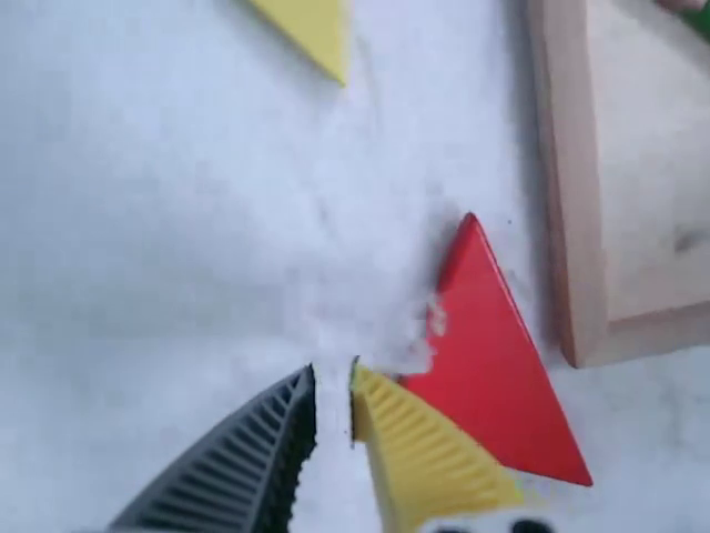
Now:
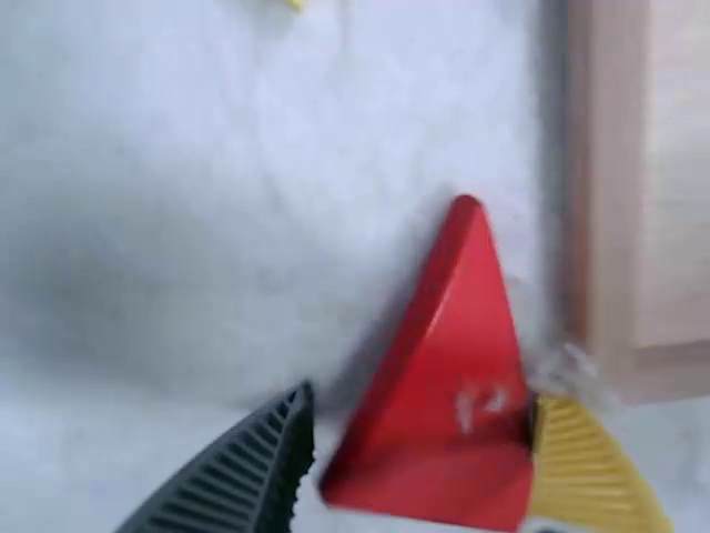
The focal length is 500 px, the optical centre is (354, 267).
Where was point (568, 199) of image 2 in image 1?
[542, 206]
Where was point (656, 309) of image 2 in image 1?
[623, 286]
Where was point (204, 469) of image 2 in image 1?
on the gripper
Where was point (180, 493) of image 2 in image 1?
on the gripper
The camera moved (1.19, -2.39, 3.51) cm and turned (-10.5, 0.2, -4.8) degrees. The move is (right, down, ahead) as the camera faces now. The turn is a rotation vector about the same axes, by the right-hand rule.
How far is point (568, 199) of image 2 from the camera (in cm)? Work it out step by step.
Same point in image 1: (542, 206)
Lens distortion: small
Corrected for the turn = (542, 206) rotated by (10.5, -0.2, 4.8) degrees = (556, 127)
Parallax in y = 127 - 199 = -72 px
Pixels from centre = 127 - 267 = -140 px
Depth = (focal length * move down - pixels from centre * move ahead) / parallax = (500 * (-2.39) - (-140) * 3.51) / (-72) = (-1195 - (-491.4)) / (-72) = -703.6 / (-72) = 9.8 cm
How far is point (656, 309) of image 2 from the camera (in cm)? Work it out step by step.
Same point in image 1: (623, 286)
Lens distortion: small
Corrected for the turn = (623, 286) rotated by (10.5, -0.2, 4.8) degrees = (624, 217)
Parallax in y = 217 - 309 = -92 px
Pixels from centre = 217 - 267 = -50 px
Depth = (focal length * move down - pixels from centre * move ahead) / parallax = (500 * (-2.39) - (-50) * 3.51) / (-92) = (-1195 - (-175.5)) / (-92) = -1019.5 / (-92) = 11.1 cm
